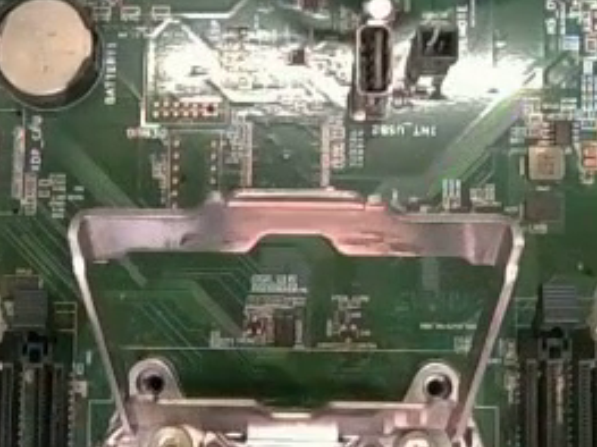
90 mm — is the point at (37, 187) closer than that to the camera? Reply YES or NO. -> NO
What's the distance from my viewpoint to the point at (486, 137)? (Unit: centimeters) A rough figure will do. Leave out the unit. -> 18
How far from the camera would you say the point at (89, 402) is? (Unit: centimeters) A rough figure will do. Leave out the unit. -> 17
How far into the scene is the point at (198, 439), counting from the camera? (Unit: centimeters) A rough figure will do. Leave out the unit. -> 17
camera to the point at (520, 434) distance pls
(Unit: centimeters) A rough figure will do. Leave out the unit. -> 17
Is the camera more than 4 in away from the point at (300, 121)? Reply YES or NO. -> YES
